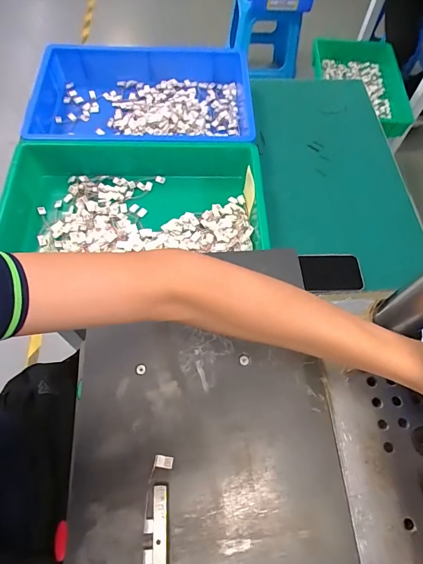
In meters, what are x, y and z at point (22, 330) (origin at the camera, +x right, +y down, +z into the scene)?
(-0.137, 0.035, 0.258)

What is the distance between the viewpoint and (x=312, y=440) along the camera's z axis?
1.345 feet

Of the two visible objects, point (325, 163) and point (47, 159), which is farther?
point (325, 163)

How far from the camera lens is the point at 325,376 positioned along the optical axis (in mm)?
445

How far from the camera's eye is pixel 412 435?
42.0 cm

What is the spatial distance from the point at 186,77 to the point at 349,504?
0.853m

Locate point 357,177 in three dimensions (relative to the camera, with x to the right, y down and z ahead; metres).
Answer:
(0.337, -0.240, 0.820)

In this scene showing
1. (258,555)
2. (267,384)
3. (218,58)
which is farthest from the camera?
(218,58)

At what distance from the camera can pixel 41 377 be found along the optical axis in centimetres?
62.1

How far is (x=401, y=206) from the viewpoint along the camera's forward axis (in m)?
0.873

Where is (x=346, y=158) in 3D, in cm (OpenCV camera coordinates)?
(30.0, -27.4, 79.1)

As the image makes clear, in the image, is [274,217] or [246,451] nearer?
[246,451]

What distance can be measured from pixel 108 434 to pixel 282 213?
2.117 ft

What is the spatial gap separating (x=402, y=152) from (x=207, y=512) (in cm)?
186.4

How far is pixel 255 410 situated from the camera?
42.7 cm

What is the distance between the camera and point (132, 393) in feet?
1.416

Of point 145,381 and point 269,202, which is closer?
point 145,381

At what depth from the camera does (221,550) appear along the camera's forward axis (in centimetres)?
36.6

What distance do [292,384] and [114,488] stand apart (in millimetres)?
234

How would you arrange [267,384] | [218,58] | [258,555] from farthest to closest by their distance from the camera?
[218,58], [267,384], [258,555]

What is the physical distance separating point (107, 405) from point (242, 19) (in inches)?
67.76

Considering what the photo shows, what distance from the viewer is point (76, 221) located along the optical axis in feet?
2.139

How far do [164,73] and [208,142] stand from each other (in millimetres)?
265
